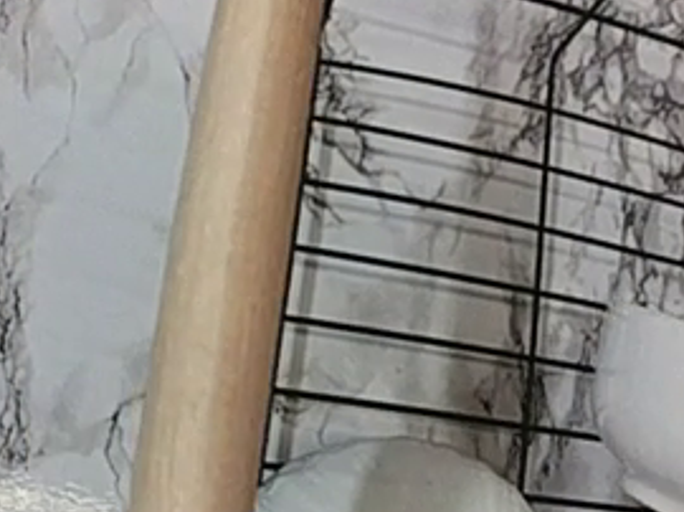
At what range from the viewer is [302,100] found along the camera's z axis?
13.8 centimetres

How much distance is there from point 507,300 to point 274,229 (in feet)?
0.783

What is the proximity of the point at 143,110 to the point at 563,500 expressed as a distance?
0.755ft

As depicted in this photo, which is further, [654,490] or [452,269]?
[452,269]

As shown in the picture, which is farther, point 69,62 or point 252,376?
point 69,62

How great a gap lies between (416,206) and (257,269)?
0.235 metres

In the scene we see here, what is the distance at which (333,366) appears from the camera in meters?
0.330

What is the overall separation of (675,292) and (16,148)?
0.288 metres

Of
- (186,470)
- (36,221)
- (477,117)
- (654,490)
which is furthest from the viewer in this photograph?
(477,117)

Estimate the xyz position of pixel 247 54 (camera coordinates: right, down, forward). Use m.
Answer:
(-0.015, -0.032, 0.135)

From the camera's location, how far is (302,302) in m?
0.334

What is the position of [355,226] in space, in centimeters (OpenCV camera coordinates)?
(0.6, -1.2, 34.8)

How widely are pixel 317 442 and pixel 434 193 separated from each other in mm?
113

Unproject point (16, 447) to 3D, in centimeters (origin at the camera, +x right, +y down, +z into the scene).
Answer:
(-11.7, 6.8, 29.4)

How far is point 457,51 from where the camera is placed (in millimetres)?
382

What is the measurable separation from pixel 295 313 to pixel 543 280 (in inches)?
4.22

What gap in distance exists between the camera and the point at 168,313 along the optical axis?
125mm

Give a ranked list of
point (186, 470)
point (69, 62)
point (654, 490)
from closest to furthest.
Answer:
point (186, 470)
point (654, 490)
point (69, 62)

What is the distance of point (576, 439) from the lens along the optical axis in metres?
0.345

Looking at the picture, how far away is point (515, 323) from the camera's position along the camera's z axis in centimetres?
35.3

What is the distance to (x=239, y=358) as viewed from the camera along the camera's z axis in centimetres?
12.2

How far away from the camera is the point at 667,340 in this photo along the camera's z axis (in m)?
0.232
